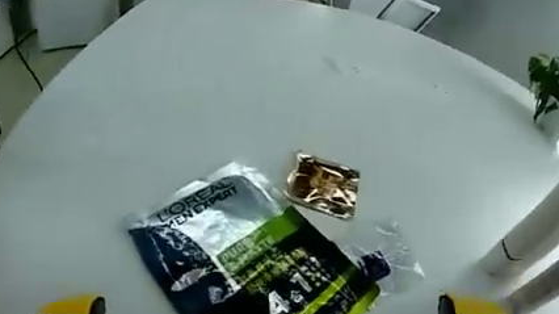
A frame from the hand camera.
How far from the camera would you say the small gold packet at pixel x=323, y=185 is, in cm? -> 24.4 cm from the camera.
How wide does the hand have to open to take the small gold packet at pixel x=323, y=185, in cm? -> 6.3 cm
